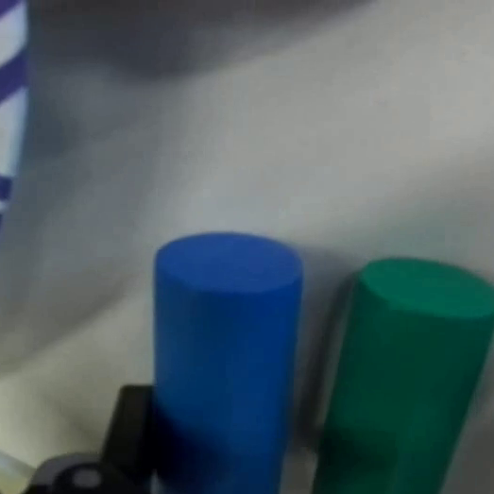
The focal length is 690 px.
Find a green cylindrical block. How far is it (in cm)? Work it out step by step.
Location: (427, 308)
Opposite edges: (334, 381), (462, 424)
Apparent size = sqrt((462 - 334)**2 + (424 - 381)**2) = 135 px
True size ~ 2.8 cm
Depth = focal length * true size / apparent size = 690 * 2.8 / 135 = 14.3 cm
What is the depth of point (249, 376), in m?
0.14
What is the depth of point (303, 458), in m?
0.18
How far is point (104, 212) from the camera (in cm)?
14.6
